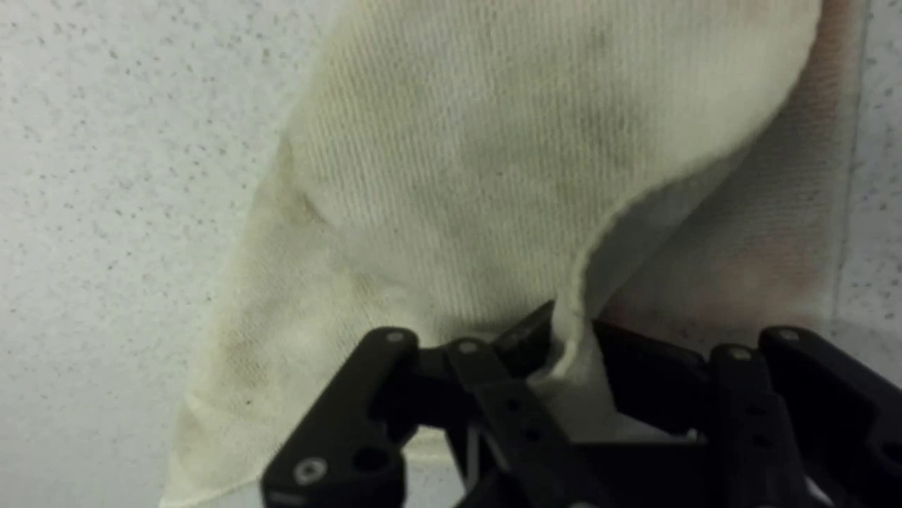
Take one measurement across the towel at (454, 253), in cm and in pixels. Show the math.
Physical size ≈ 19.0 cm
Endpoints: (233, 253), (834, 253)
Size in pixels = 834 - 233 = 601 px
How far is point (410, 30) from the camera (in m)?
0.138
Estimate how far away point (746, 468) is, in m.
0.078
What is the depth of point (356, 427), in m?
0.097
